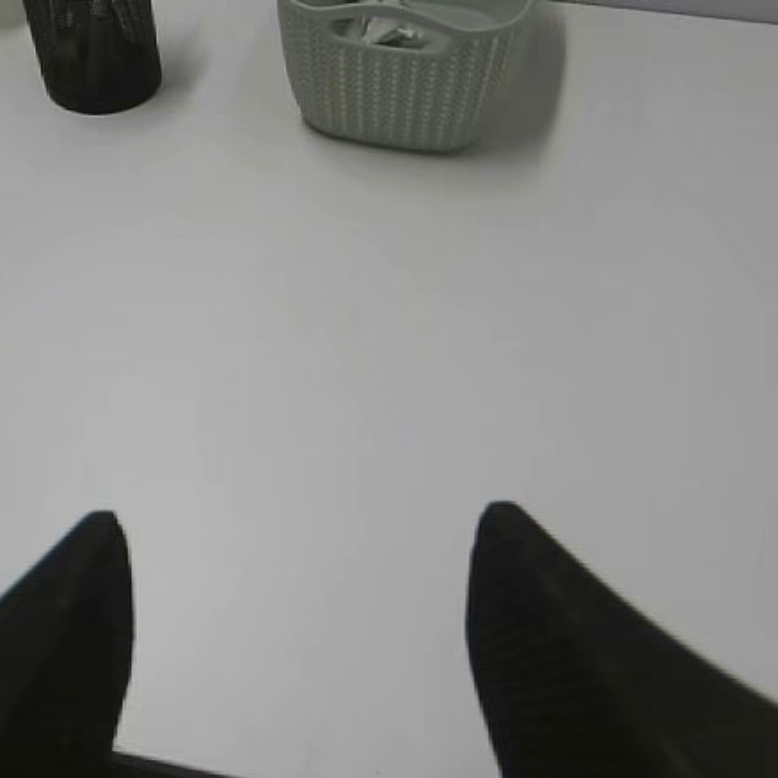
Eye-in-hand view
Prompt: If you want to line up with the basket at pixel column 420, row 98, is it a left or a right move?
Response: right

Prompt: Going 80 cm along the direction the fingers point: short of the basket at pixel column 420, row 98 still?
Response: no

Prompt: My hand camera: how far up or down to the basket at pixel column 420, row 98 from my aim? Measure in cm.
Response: 2.1 cm up

